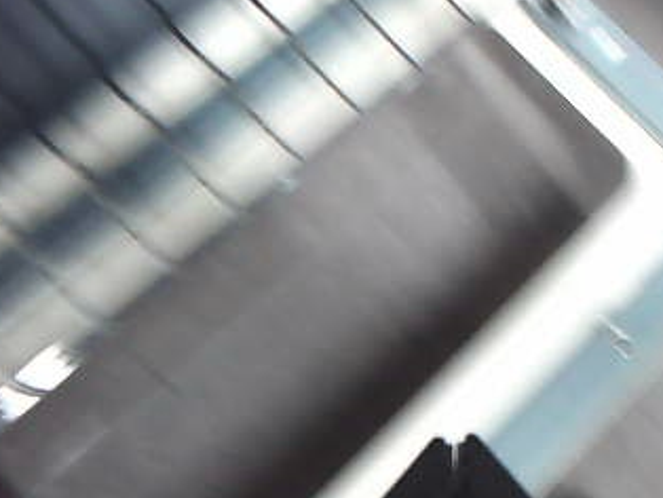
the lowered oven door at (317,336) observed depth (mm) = 343
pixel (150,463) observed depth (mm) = 331
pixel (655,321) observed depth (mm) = 352
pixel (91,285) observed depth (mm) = 341
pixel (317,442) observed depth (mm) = 336
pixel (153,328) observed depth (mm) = 340
